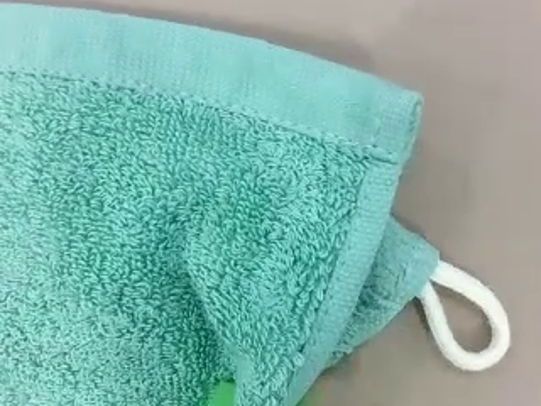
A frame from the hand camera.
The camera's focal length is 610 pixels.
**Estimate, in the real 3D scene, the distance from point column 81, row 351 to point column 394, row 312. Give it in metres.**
Roughly 0.07 metres in a straight line.

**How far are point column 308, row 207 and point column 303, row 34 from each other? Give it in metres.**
0.04 metres or so.

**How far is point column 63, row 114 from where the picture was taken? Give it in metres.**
The camera is 0.13 metres from point column 63, row 114.

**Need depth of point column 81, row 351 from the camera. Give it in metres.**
0.13 metres from the camera.

